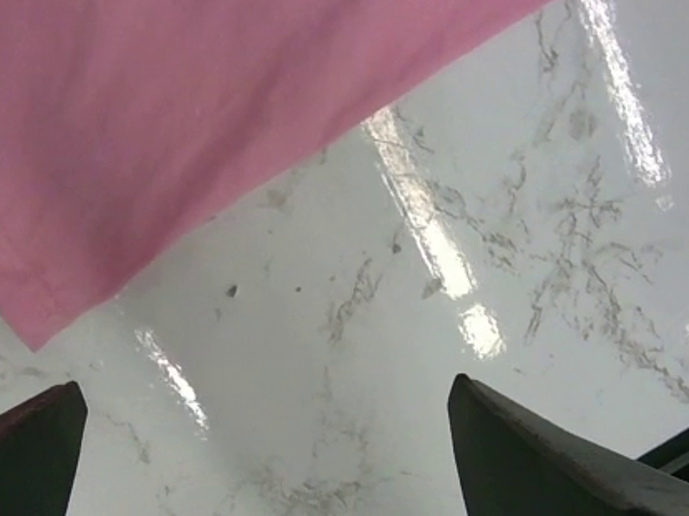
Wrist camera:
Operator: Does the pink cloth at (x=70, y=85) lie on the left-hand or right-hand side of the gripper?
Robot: left
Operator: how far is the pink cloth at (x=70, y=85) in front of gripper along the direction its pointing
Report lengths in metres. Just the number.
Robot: 0.137
